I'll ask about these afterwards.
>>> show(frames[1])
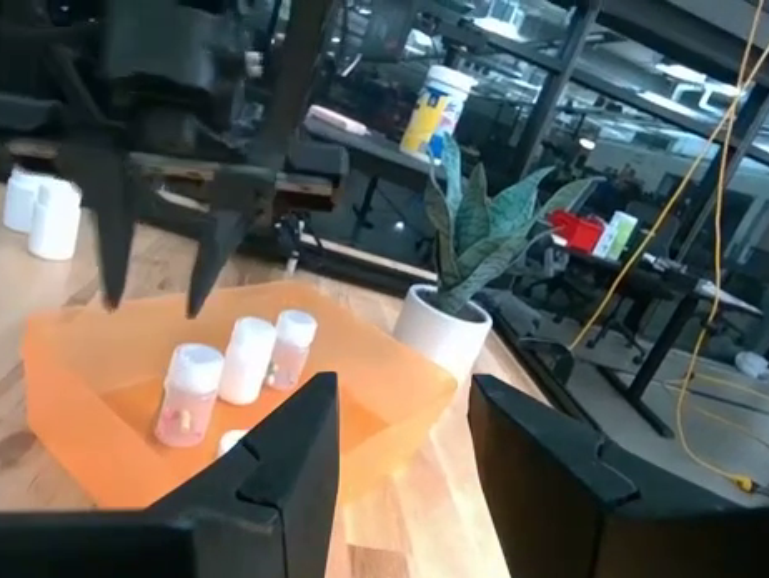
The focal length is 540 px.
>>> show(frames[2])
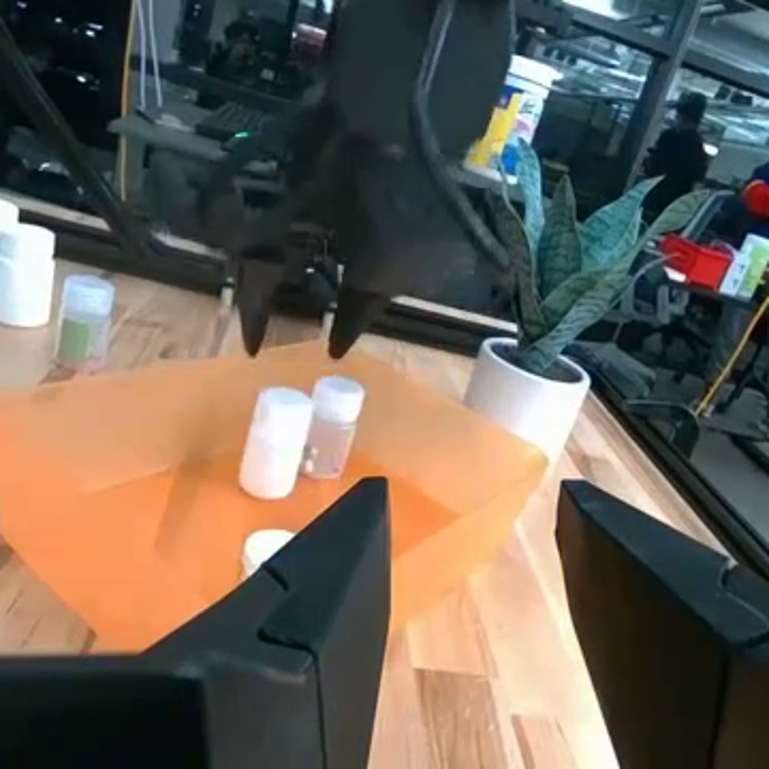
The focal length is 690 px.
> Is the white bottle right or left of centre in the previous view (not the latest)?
left
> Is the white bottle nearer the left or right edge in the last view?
left
